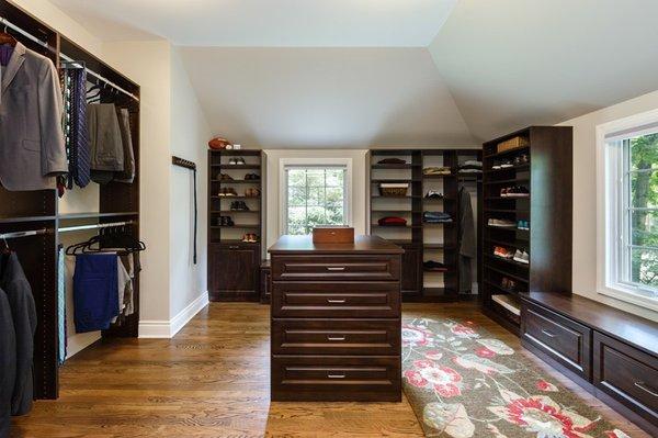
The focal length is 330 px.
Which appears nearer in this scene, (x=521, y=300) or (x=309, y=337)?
(x=309, y=337)

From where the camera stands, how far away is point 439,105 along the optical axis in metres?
4.12

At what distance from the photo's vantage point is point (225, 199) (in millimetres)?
4750

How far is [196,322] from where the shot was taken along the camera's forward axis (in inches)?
141

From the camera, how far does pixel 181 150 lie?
11.4ft

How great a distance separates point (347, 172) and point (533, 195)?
2406mm

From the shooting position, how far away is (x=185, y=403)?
212 centimetres

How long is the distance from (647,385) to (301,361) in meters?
1.95

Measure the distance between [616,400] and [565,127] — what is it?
224cm

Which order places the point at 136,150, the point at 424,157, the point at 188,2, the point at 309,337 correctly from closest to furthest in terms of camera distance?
1. the point at 309,337
2. the point at 188,2
3. the point at 136,150
4. the point at 424,157

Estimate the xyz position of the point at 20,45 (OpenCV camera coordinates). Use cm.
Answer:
(-166, -93, 178)

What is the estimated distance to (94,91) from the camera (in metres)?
3.04

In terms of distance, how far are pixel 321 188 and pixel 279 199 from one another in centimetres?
64

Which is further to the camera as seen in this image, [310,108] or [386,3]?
[310,108]

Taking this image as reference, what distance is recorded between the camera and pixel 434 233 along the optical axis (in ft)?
15.9

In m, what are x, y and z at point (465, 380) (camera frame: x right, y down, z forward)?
(0.98, 1.16, 2.38)

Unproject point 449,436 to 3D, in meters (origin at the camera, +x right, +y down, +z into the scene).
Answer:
(0.65, 1.18, 1.81)

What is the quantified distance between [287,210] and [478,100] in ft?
9.23

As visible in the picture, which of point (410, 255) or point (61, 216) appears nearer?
point (61, 216)

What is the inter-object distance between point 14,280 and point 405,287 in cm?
381

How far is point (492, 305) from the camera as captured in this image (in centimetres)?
378

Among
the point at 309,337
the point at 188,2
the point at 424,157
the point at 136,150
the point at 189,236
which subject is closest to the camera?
the point at 309,337

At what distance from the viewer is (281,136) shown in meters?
4.57
